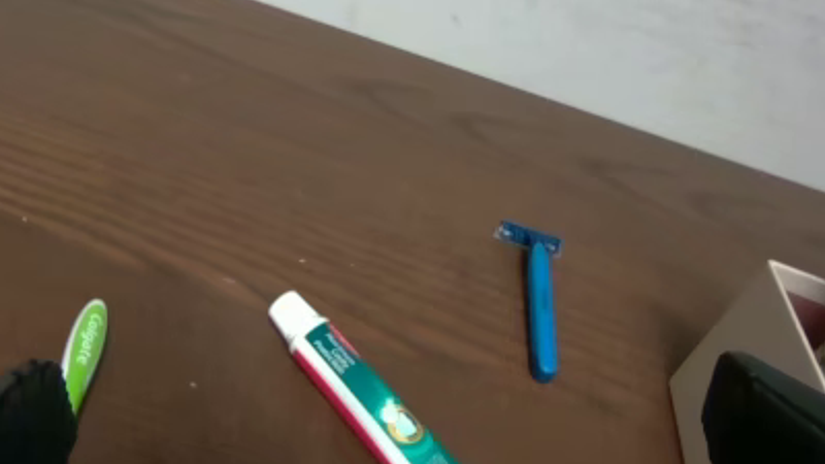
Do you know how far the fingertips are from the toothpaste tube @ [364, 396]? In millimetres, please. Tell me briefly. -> About 186 mm from the toothpaste tube @ [364, 396].
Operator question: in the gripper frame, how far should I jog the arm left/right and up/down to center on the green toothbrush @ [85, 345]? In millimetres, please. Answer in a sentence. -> You'd move 112 mm left and 110 mm down.
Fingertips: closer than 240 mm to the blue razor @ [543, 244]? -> no
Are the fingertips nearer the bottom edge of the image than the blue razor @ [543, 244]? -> Yes.
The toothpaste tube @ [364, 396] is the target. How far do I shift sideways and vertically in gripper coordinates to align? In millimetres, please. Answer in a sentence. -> The gripper should go 3 mm left and 134 mm down.
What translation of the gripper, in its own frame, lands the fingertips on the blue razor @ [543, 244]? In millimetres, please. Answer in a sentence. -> The TCP reaches the blue razor @ [543, 244] after a tool-frame translation of 102 mm right, 153 mm down and 267 mm forward.
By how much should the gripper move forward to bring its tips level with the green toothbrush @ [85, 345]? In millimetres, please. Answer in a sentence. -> I'd say 131 mm.
